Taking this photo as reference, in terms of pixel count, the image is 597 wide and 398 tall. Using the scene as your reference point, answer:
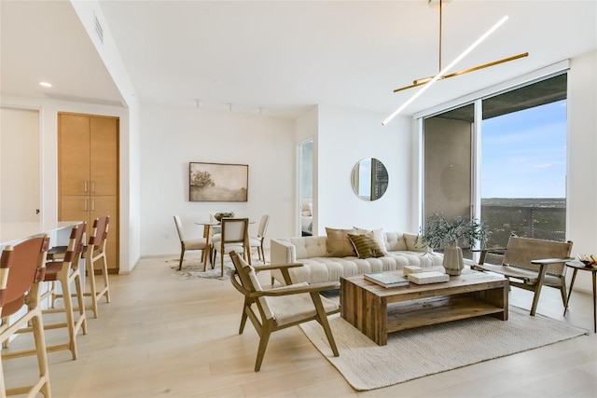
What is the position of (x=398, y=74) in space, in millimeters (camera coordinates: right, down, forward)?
(1484, -1850, 4258)

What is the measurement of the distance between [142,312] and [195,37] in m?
3.09

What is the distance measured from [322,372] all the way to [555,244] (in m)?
3.02

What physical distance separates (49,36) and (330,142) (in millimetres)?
4267

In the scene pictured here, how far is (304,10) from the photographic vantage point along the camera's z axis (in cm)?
281

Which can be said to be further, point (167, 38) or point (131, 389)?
point (167, 38)

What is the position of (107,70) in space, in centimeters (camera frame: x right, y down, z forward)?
(-207, -140, 313)

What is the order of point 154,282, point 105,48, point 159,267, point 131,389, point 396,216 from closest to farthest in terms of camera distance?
point 131,389, point 105,48, point 154,282, point 159,267, point 396,216

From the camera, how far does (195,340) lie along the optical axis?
2.44 metres

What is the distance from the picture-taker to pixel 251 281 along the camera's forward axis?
6.73ft

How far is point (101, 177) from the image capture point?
4.47 m

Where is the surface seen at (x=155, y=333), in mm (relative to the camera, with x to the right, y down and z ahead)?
(-1282, 1203, 2576)

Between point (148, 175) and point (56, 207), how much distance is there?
1.79 m

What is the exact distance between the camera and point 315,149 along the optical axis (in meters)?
5.66

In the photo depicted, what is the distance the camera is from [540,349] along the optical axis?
89.9 inches

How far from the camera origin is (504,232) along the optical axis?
4.70 metres

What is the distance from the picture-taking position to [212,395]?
1771 millimetres

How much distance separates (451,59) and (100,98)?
4850 mm

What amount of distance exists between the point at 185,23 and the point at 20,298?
2.82 meters

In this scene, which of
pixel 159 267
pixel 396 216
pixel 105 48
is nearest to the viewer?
pixel 105 48

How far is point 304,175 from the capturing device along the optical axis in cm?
668

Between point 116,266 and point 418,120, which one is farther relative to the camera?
point 418,120

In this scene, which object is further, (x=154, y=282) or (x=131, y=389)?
(x=154, y=282)
